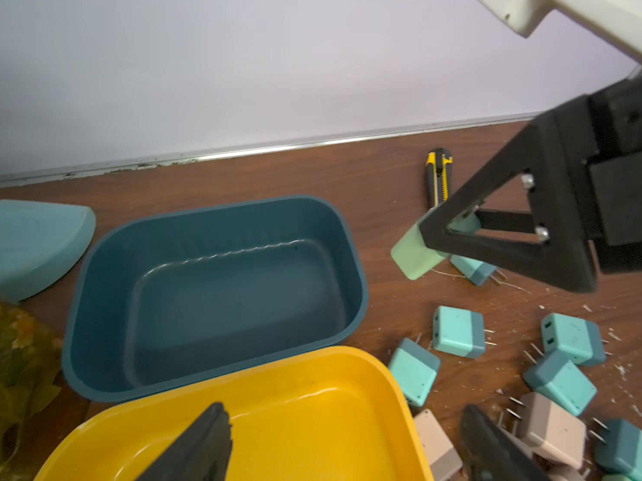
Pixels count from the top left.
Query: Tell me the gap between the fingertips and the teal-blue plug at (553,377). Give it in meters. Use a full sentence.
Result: The straight-line distance between the gripper tips and the teal-blue plug at (553,377) is 0.278 meters.
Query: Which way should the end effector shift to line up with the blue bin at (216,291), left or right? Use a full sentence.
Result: From the hand's current position, the blue bin at (216,291) is to the left.
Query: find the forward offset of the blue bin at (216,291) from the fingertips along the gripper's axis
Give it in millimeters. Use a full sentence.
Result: Only counting the approach direction, the blue bin at (216,291) is forward of the fingertip plane by 204 millimeters.
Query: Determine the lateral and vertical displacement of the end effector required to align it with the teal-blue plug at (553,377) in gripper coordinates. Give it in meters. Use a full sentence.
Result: In the gripper's own frame, pointing the fingers straight at the teal-blue plug at (553,377) calls for a shift of 0.202 meters right and 0.140 meters down.
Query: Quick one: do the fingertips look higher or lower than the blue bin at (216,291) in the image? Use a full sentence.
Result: The fingertips are lower in the image.
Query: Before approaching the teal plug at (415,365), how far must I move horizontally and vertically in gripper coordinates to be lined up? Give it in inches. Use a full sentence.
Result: The sideways and vertical offset from the gripper's axis to the teal plug at (415,365) is 2.8 inches right and 5.0 inches down.
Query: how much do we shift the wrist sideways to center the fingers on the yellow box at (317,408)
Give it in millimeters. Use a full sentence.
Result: To line the gripper up with the yellow box at (317,408), it needs to move 20 millimeters left.
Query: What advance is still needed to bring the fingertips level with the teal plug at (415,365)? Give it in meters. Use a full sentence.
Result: Counting only the direction the gripper points, the teal plug at (415,365) is ahead of the jaw tips by 0.132 meters.
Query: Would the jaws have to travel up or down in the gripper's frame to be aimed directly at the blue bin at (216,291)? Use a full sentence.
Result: In the gripper's own frame, the vertical direction toward the blue bin at (216,291) is down.
